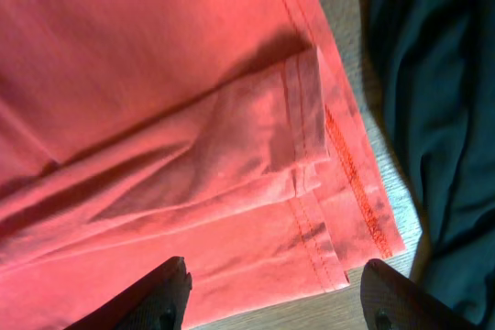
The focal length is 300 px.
Measure the gap from the fingertips to the black garment @ (x=471, y=56). Tell me briefly.
Answer:
My estimate: 121 mm.
